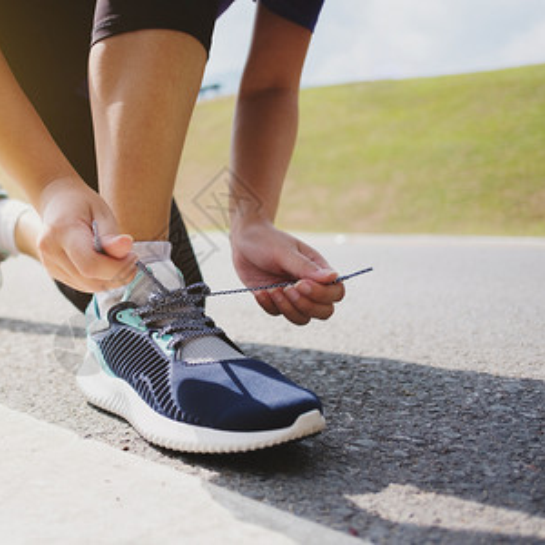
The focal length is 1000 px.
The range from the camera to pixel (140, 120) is ninety-three centimetres.
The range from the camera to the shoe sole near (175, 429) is eighty-six centimetres.
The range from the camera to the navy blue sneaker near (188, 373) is eighty-nine centimetres.
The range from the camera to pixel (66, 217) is eighty-four centimetres.
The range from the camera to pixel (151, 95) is ninety-three centimetres.
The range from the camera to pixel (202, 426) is eighty-four centimetres.
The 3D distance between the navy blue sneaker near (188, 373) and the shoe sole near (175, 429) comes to five centimetres.
